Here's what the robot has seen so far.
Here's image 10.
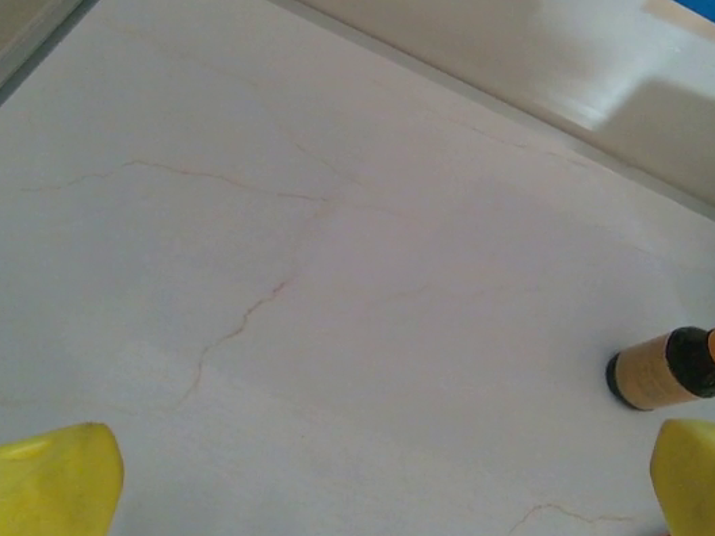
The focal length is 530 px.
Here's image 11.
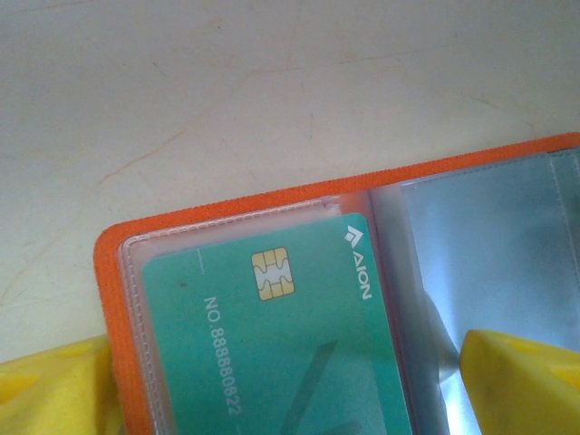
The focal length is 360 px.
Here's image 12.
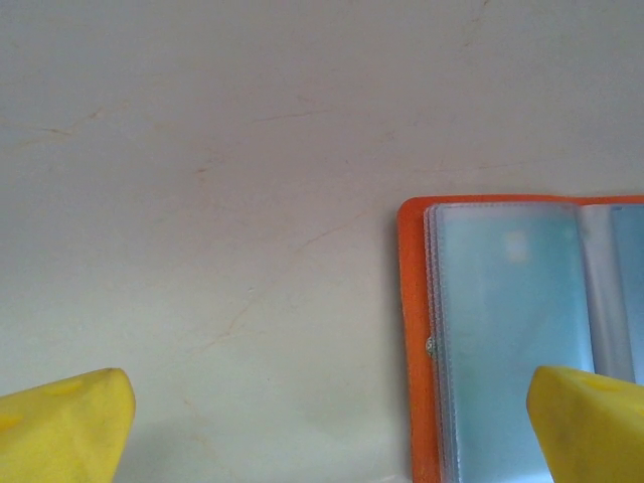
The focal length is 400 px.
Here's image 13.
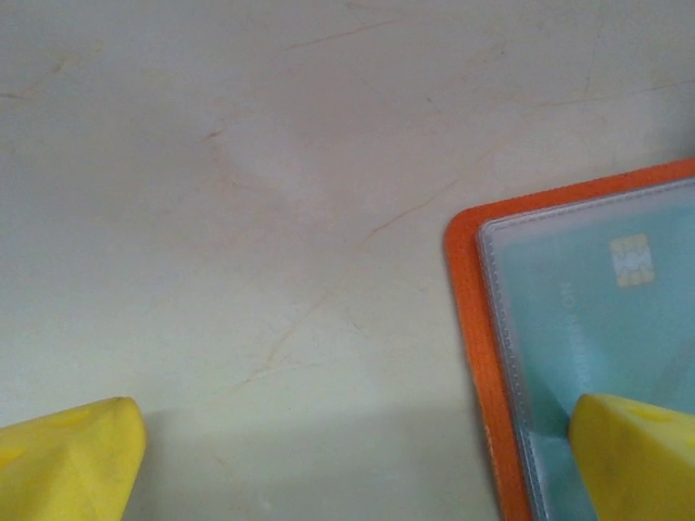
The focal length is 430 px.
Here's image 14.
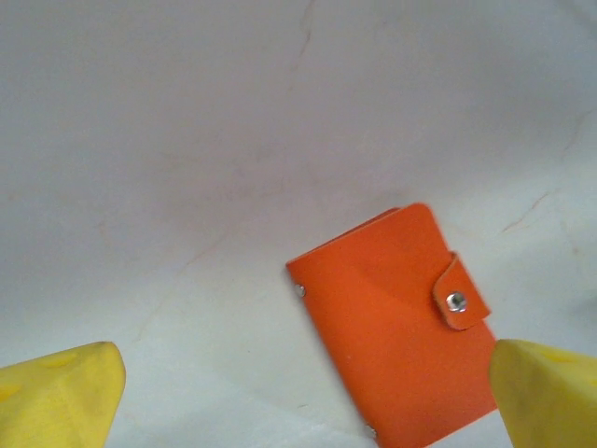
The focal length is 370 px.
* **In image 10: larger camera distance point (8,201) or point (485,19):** point (485,19)
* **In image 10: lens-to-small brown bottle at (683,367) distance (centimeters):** 31.2
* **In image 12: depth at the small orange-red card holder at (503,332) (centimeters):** 13.3
